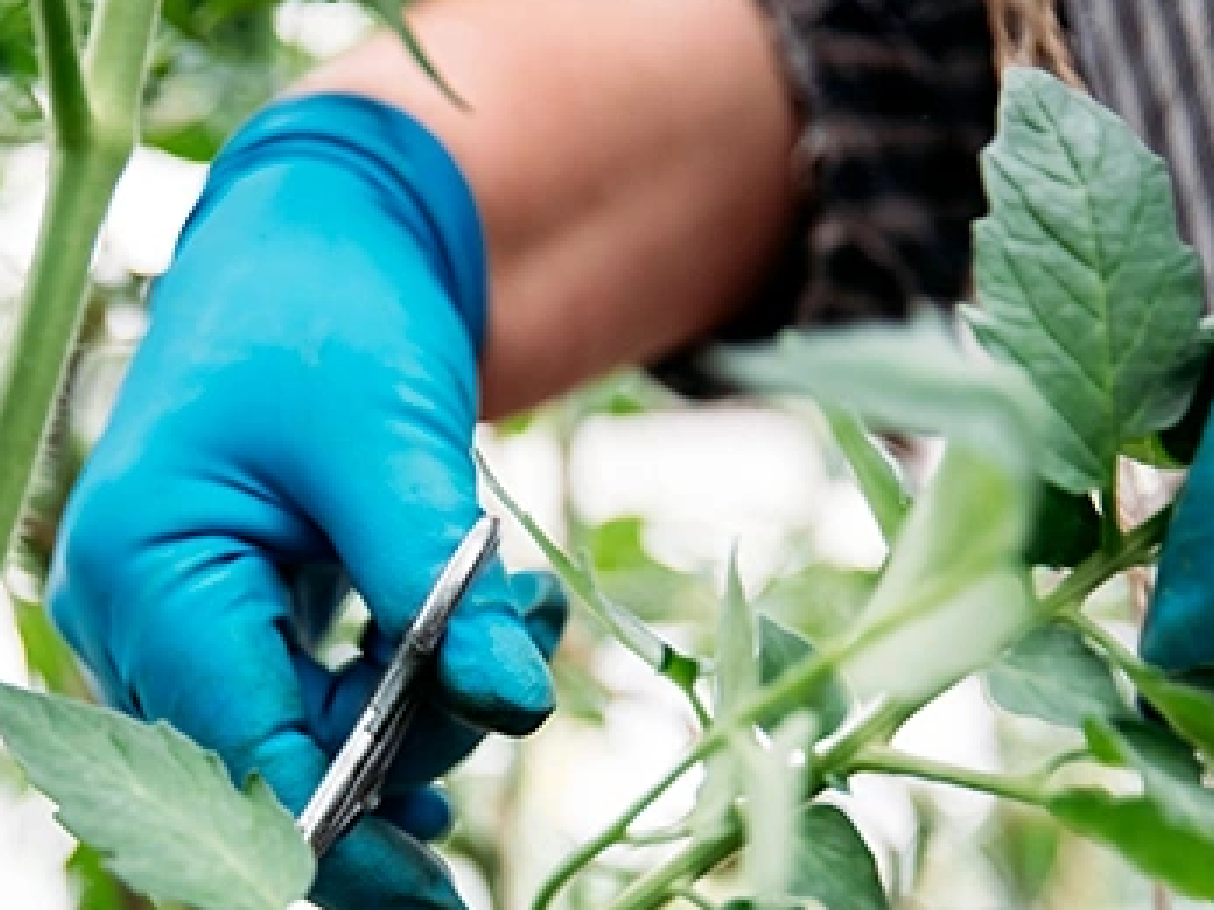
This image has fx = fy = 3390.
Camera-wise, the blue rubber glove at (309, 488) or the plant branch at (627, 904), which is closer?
the plant branch
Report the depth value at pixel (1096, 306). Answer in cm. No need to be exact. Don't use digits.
fifty-nine centimetres
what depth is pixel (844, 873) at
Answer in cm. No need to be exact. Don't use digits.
fifty-nine centimetres
